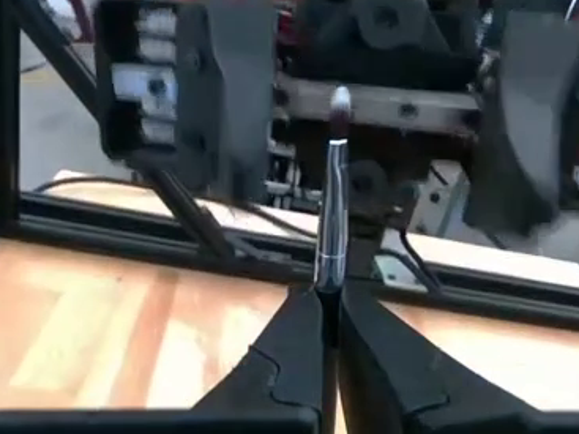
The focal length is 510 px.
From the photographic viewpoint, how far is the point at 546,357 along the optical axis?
51.3 centimetres

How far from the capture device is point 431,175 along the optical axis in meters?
0.190

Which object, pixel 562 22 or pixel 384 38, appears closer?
pixel 562 22

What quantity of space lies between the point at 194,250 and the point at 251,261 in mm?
58

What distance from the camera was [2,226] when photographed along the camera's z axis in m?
0.479

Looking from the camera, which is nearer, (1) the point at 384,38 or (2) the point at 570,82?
(2) the point at 570,82

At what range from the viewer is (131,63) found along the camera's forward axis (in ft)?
0.548

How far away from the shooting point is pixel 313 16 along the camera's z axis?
16.6 centimetres

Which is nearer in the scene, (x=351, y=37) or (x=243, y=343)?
(x=351, y=37)

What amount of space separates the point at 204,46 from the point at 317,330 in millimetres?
100

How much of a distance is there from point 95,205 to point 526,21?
1.612 feet

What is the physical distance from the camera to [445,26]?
166 mm

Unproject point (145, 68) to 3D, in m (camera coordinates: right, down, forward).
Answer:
(-0.047, -0.049, 0.167)

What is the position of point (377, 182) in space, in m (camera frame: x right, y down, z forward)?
(0.032, -0.013, 0.188)

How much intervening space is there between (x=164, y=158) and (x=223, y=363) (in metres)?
0.266

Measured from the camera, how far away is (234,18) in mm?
144

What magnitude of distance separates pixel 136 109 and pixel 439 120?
0.099 metres

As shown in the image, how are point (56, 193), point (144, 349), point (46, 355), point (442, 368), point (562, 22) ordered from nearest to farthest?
point (442, 368)
point (562, 22)
point (46, 355)
point (144, 349)
point (56, 193)

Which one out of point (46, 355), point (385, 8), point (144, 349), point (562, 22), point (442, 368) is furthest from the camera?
point (144, 349)

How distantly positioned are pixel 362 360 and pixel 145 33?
13.1cm

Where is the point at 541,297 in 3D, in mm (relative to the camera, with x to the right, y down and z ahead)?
(290, 93, 596)

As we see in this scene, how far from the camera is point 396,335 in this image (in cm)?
7.9

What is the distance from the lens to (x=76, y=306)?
0.420 m
